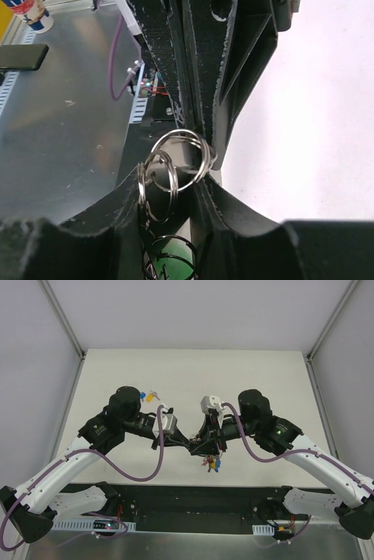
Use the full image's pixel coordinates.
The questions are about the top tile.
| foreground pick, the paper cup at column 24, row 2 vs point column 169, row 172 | point column 169, row 172 |
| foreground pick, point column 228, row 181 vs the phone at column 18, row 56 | point column 228, row 181 |
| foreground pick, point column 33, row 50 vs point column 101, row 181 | point column 101, row 181 |
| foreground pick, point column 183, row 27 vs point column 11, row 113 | point column 183, row 27 |
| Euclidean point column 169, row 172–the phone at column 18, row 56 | 73.3 cm |
